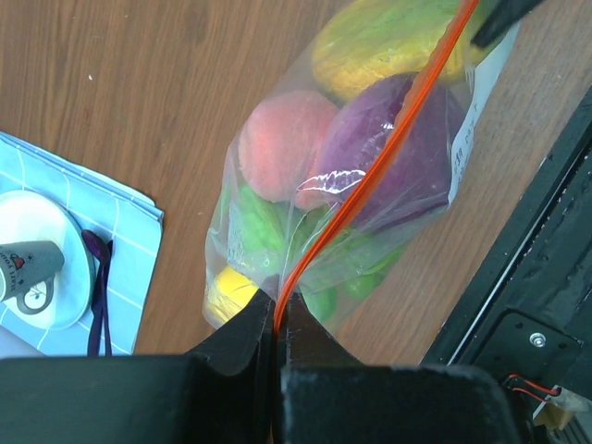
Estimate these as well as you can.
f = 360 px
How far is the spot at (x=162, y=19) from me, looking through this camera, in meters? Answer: The depth is 0.392 m.
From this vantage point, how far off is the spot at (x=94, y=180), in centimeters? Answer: It's roughly 46.2 cm from the lens.
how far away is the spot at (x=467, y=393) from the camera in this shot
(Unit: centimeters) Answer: Close to 3.1 cm.
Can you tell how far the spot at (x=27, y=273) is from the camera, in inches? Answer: I'd estimate 17.3 in.
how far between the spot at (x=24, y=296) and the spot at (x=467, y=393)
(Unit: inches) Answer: 23.0 in or so.
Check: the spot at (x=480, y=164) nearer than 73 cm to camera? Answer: Yes.
